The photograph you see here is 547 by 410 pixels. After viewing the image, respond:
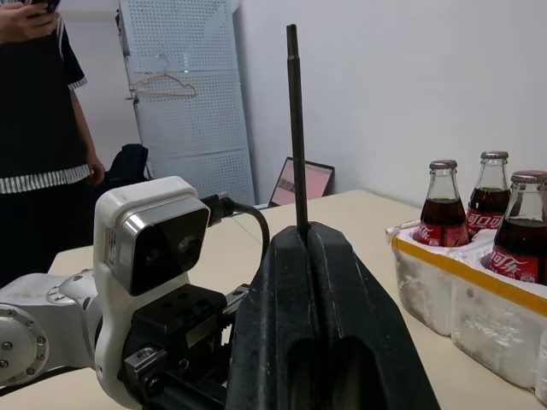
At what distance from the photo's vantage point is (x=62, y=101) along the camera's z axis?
3.191 feet

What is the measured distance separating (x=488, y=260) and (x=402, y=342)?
0.330 meters

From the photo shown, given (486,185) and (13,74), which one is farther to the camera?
(13,74)

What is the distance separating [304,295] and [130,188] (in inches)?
4.33

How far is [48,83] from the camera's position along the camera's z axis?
94.3 cm

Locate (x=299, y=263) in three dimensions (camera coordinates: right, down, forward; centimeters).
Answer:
(0.7, 1.2, 7.3)

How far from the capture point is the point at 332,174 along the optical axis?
102.8cm

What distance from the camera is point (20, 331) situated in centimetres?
19.6

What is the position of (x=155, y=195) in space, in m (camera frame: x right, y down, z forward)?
(-0.050, -0.005, 0.149)

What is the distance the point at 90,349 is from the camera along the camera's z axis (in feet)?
0.630

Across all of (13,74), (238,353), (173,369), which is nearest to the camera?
(238,353)

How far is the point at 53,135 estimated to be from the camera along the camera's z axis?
969mm

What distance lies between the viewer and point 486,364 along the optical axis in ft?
1.032

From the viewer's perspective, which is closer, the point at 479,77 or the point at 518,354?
the point at 518,354

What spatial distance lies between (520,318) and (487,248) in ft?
0.276

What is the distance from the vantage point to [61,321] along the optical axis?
0.648ft

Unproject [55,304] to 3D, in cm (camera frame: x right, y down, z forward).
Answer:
(-12.6, 5.8, 19.7)

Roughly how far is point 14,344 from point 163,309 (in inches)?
4.44

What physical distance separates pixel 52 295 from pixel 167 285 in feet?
0.303

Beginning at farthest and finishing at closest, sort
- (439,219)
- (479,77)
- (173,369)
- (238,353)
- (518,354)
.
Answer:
(479,77)
(439,219)
(518,354)
(173,369)
(238,353)

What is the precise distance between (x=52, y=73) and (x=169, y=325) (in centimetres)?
107.5

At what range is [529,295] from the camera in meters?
0.262
